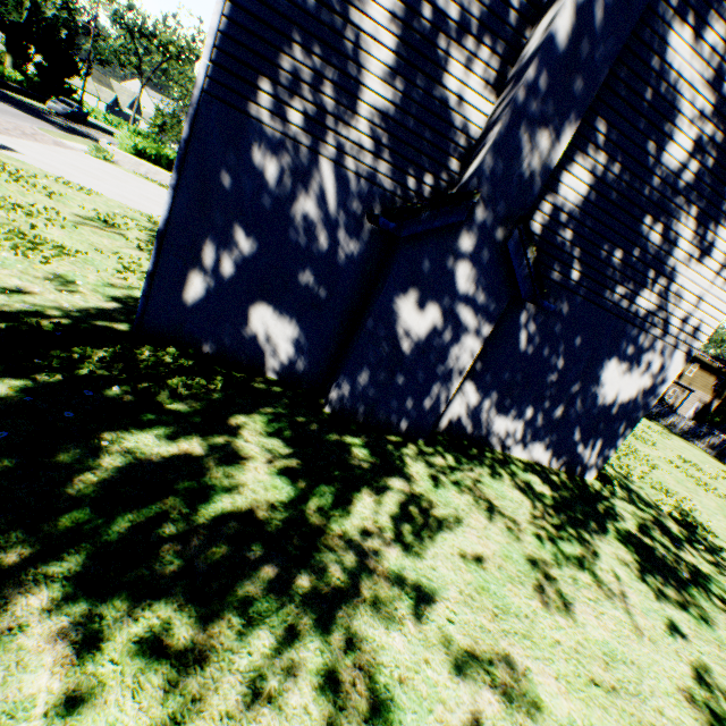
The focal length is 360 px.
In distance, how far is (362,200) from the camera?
5.44 metres

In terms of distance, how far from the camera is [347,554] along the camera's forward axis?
3672 millimetres

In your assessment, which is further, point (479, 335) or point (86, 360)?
point (479, 335)

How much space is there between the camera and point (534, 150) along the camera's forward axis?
5.00 metres

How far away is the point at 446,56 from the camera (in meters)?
4.89

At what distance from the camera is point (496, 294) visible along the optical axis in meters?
5.78

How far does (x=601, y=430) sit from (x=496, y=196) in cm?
611

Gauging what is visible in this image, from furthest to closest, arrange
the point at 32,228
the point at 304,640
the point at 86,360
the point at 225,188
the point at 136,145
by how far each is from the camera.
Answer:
the point at 136,145, the point at 32,228, the point at 225,188, the point at 86,360, the point at 304,640

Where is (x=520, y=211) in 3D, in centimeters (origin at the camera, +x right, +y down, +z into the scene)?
(230, -221, 530)

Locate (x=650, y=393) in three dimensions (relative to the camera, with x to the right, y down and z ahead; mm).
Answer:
(6368, 666, 8039)

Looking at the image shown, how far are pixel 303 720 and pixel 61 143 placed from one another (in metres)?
27.7

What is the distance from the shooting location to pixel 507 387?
731 cm

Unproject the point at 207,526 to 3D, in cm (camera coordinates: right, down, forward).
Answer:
(-140, 147, 326)

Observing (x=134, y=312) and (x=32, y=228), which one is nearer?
(x=134, y=312)

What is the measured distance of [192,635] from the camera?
248cm

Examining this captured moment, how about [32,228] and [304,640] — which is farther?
[32,228]

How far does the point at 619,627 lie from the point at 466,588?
2263 millimetres

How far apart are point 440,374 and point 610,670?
4075 mm

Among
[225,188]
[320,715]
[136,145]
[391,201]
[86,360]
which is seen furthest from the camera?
[136,145]

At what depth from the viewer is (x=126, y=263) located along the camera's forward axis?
816 cm

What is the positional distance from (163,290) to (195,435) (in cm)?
253

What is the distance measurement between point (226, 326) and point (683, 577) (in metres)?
9.04

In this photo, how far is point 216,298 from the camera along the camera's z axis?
18.6 feet
